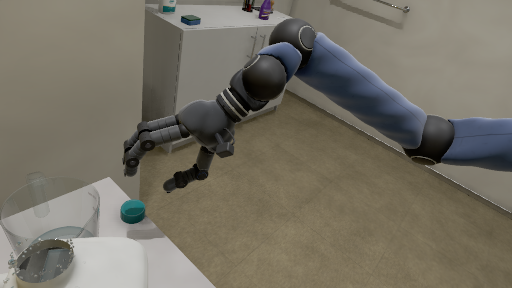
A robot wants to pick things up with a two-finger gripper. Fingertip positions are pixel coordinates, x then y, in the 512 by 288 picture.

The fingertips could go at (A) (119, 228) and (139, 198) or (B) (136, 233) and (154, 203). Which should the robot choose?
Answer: A

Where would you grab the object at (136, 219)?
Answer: [[113, 214], [150, 212]]

